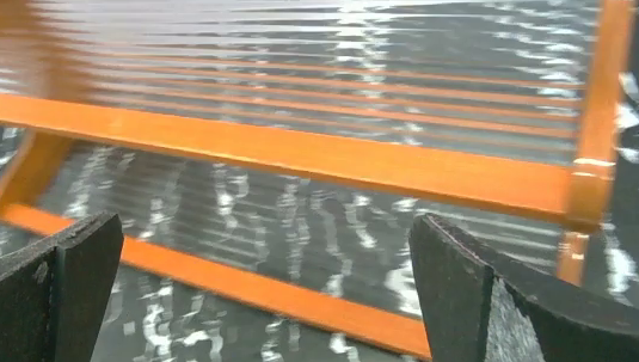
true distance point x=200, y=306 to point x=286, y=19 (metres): 0.224
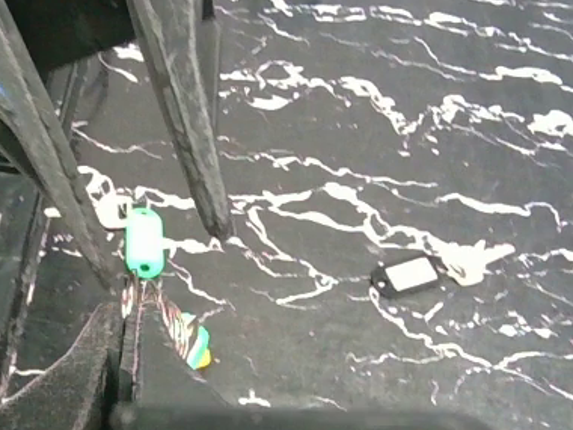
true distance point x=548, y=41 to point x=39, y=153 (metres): 0.550
